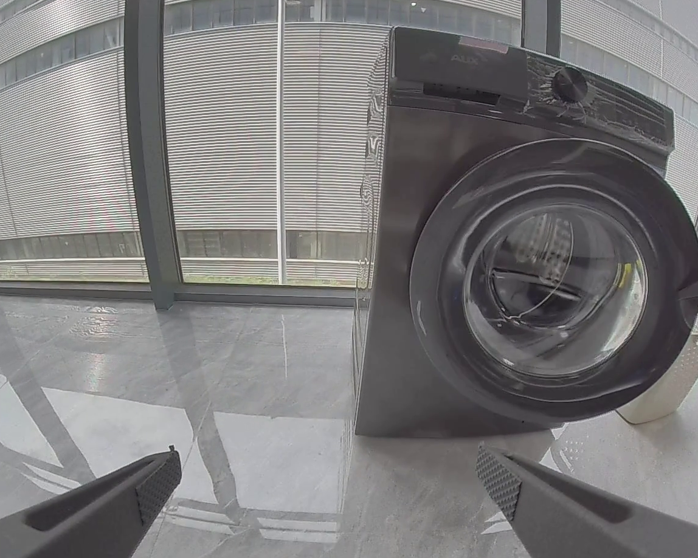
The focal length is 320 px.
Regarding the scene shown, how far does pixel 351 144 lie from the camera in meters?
1.17

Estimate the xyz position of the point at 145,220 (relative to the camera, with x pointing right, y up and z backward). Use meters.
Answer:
(-0.782, 0.235, -1.069)

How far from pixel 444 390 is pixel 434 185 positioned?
0.43 m

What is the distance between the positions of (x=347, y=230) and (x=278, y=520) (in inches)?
41.74

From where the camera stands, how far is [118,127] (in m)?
1.03

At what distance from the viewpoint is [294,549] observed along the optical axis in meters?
0.46

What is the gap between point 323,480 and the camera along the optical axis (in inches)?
24.06

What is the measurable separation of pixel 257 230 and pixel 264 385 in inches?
26.74

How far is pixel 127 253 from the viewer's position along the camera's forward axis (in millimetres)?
1271

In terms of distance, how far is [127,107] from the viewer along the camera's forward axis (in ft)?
2.92

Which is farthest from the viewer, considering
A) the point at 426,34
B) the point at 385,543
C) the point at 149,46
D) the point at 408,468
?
the point at 149,46

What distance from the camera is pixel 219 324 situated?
115.8 cm

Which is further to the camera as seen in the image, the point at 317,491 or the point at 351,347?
the point at 351,347

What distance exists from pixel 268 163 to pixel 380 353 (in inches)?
35.87

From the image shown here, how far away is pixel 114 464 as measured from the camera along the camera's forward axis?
0.55 m

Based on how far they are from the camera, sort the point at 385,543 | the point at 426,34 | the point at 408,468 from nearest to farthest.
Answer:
the point at 426,34
the point at 385,543
the point at 408,468

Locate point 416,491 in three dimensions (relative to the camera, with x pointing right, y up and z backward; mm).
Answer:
(156, -462, -600)

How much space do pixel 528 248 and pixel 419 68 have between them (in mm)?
357

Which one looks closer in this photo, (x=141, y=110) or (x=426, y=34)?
(x=426, y=34)

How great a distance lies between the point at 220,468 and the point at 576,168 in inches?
36.77

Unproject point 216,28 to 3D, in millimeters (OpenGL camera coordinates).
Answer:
(-475, 956, -941)

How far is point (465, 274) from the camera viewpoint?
0.53m

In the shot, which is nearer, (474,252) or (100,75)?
(474,252)
